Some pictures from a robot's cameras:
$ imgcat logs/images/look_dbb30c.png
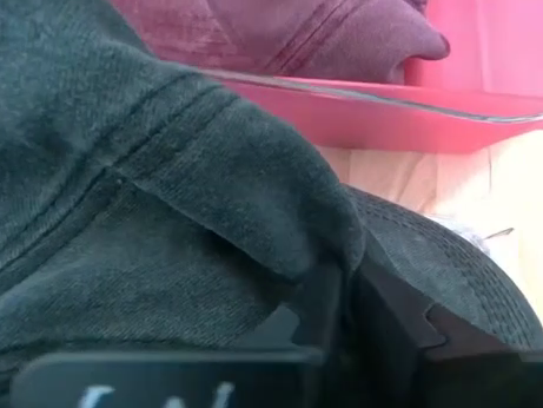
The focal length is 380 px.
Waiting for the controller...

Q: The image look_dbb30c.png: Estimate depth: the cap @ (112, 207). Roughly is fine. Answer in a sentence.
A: The camera is separated from the cap @ (112, 207) by 11 centimeters.
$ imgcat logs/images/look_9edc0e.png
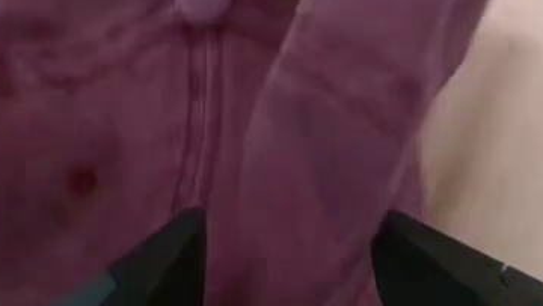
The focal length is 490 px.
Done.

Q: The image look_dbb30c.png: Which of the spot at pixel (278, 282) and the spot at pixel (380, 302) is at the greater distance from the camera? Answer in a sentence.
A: In terms of distance to the camera, between the spot at pixel (278, 282) and the spot at pixel (380, 302) the larger belongs to the spot at pixel (278, 282).
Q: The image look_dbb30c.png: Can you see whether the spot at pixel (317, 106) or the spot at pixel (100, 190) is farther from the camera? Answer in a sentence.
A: Of the spot at pixel (317, 106) and the spot at pixel (100, 190), the more distant from the viewpoint is the spot at pixel (317, 106).
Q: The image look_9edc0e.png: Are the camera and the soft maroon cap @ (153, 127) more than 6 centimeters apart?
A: yes
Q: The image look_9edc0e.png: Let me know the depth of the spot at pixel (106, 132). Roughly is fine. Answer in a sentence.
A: From the lens, the spot at pixel (106, 132) is about 14 centimeters away.
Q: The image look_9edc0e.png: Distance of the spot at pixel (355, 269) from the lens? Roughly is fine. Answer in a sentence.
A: The distance between the lens and the spot at pixel (355, 269) is 11 centimeters.
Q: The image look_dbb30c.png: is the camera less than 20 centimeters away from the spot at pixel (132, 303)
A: yes
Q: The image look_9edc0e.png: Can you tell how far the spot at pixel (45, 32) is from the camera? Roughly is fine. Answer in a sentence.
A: The distance between the camera and the spot at pixel (45, 32) comes out to 14 centimeters.
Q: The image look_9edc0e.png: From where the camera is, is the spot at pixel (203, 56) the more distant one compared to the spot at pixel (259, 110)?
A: yes
